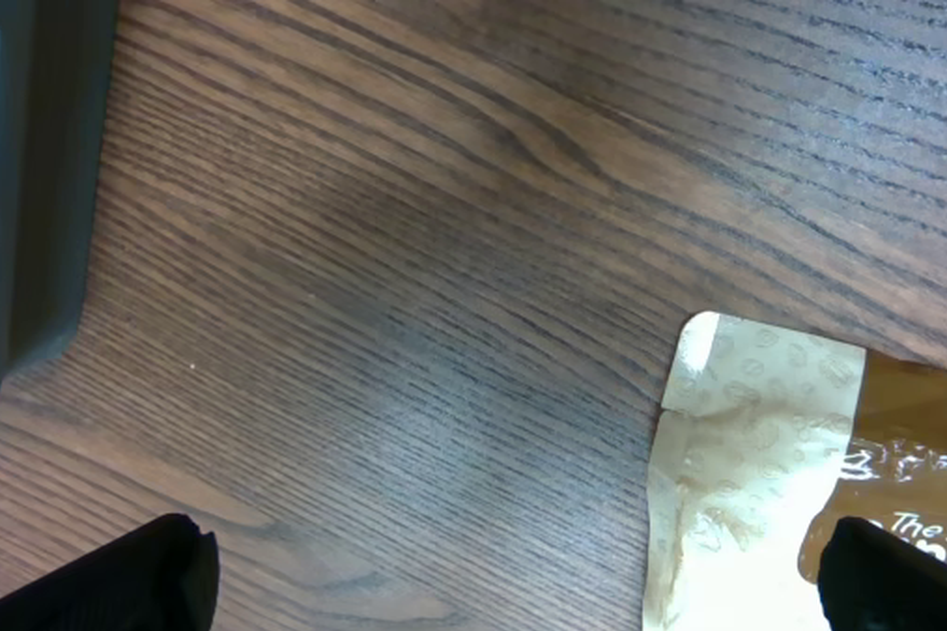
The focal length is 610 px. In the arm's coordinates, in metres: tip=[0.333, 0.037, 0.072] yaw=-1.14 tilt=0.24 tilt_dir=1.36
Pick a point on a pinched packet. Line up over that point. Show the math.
Pinched packet: pixel (817, 432)
Spot straight below the gripper: (547, 371)
Offset right in the picture ≈ 0.072 m
Offset up in the picture ≈ -0.011 m
Picture right, in the arm's axes = (cos(yaw), sin(yaw)) = (cos(-1.14), sin(-1.14)) = (0.418, -0.909)
Picture up, in the arm's axes = (-sin(yaw), cos(yaw)) = (0.909, 0.418)
Move = offset right * picture right + offset up * picture up = 0.072 * (0.418, -0.909) + (-0.011) * (0.909, 0.418) = (0.020, -0.070) m
New position = tip + move = (0.333, 0.037) + (0.020, -0.070) = (0.353, -0.033) m
Distance to move = sqrt(0.020^2 + (-0.070)^2) = 0.073 m
Lined up before moving (within 0.02 m)? 0.073 >= 0.02, so no
